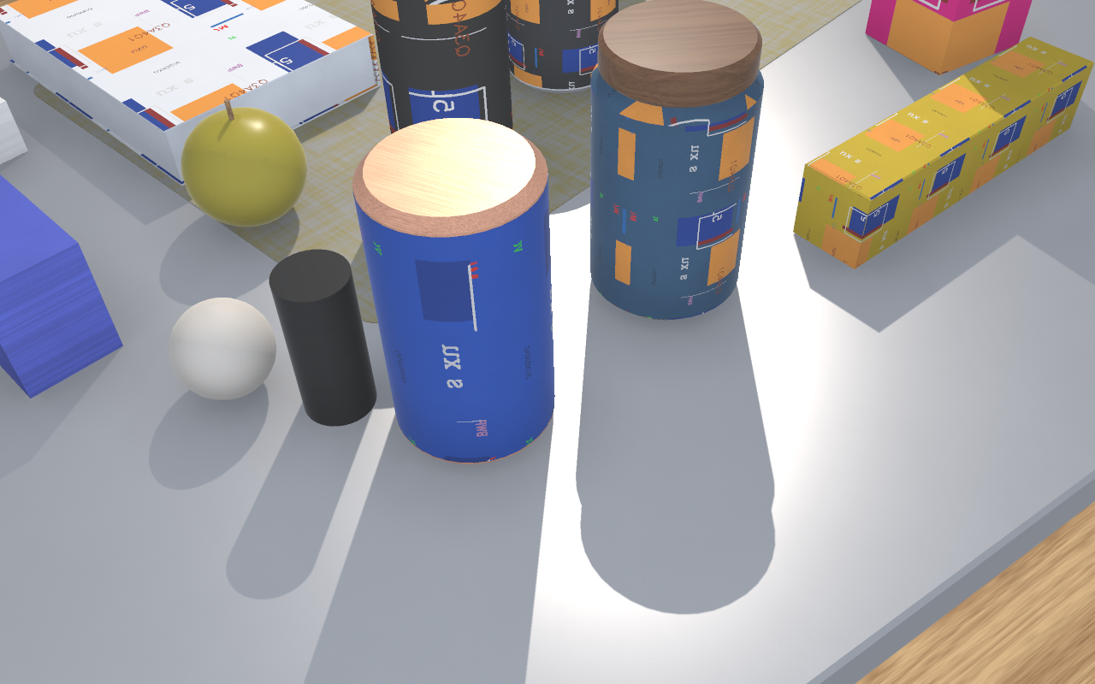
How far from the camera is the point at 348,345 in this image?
40.1cm

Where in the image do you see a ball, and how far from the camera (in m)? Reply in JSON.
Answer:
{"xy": [222, 349], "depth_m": 0.410}

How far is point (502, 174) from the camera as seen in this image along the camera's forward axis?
1.119 ft

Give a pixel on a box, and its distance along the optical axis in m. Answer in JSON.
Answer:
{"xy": [938, 150], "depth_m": 0.485}

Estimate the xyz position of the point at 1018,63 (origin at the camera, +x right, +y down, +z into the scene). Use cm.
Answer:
(24.7, -14.6, 54.0)

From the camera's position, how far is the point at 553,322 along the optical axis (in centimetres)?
46.8

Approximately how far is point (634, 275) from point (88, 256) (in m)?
0.273

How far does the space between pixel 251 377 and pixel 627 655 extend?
0.188 m

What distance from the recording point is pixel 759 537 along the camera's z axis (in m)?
0.381

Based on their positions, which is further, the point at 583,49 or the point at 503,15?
the point at 583,49

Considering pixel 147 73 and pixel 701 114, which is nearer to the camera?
pixel 701 114

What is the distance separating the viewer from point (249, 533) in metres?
0.389

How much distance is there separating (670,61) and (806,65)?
10.76 inches

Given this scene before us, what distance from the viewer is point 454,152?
1.152ft

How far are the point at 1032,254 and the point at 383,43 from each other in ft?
1.062

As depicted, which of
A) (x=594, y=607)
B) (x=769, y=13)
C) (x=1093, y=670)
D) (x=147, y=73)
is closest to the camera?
(x=594, y=607)

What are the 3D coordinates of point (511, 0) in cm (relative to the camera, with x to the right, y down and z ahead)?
(-2.1, -19.3, 58.2)

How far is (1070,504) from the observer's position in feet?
1.318

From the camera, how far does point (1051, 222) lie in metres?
0.510
